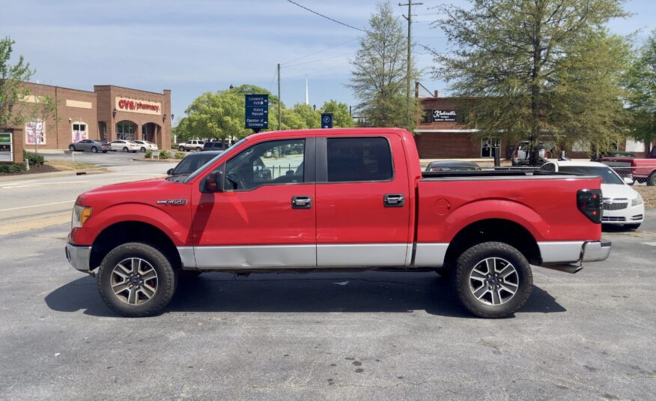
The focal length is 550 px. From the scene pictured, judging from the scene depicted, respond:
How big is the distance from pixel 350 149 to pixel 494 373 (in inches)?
101

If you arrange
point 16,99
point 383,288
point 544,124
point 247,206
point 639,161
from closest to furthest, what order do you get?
point 247,206, point 383,288, point 544,124, point 639,161, point 16,99

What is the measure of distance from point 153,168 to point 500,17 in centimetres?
2668

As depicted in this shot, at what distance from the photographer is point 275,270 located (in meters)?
5.78

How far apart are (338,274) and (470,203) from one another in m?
2.69

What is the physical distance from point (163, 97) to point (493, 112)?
68.1 m

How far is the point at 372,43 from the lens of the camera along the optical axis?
44188 mm

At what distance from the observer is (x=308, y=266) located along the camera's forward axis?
223 inches

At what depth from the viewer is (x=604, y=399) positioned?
3889 millimetres

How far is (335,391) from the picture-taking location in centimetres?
403

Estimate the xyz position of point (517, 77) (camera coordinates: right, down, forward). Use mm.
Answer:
(6097, -3960, 17859)

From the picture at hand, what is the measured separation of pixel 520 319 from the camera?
5.75m

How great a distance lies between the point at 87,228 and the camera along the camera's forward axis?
5.67 meters

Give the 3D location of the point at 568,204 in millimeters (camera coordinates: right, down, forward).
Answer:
(2418, 45, 5562)

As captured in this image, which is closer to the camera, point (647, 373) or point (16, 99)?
point (647, 373)

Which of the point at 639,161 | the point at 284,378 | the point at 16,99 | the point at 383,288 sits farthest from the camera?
the point at 16,99

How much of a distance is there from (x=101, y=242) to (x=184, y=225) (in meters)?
1.09

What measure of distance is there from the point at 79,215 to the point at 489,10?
15969 millimetres

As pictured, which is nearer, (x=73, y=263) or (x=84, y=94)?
(x=73, y=263)

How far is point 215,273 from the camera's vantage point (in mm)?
7816

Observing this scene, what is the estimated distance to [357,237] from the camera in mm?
5598

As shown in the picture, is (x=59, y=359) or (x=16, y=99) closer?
(x=59, y=359)

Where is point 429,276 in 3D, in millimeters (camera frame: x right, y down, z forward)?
(1396, 1051, 7621)
